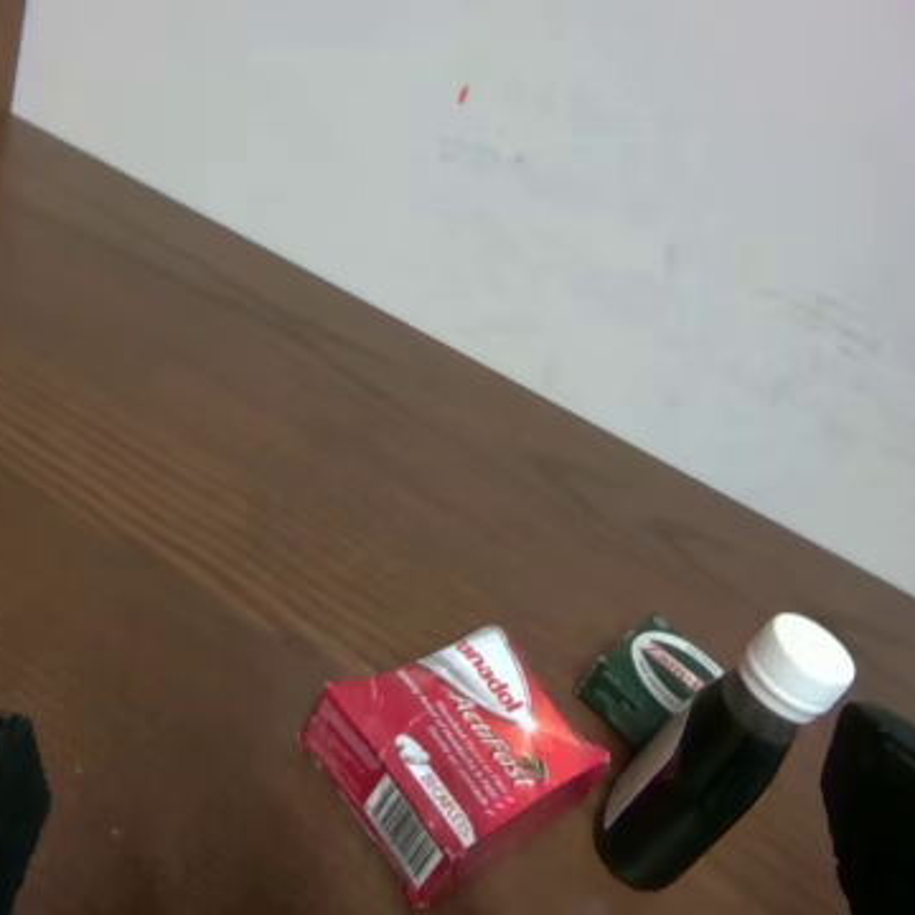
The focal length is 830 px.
Input: Suppose a pointer is wrongly resting on the small green packet at (649, 672) instead of the white cap at (799, 667). To fix it, should it slide right or left in the picture?
Output: right
Input: From the camera's view, which way, right or left, would the white cap at (799, 667) need to slide to meet the gripper?
Output: left
